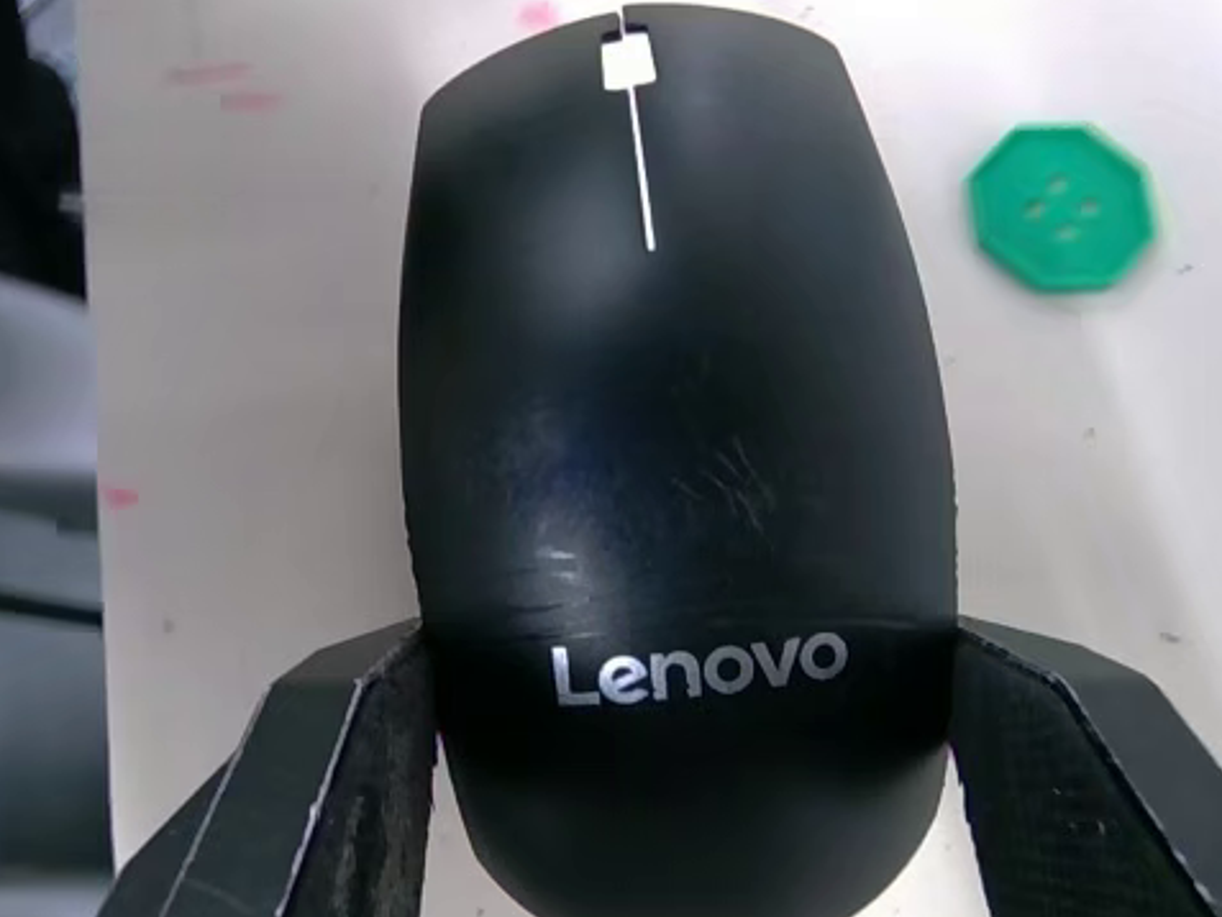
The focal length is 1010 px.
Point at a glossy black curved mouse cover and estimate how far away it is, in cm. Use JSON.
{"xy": [677, 470], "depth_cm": 8.8}
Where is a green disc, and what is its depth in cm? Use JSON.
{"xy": [1059, 195], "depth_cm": 24.5}
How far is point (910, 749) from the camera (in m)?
0.092
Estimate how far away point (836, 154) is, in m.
0.103
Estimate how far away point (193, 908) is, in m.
0.057
